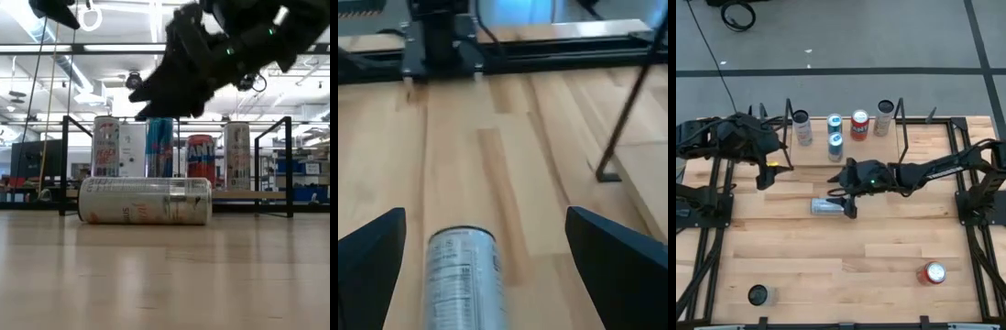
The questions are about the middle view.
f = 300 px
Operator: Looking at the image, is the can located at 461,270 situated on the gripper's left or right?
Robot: left
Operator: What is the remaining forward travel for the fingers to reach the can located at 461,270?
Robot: 61 mm
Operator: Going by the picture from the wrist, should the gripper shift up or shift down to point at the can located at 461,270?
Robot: down
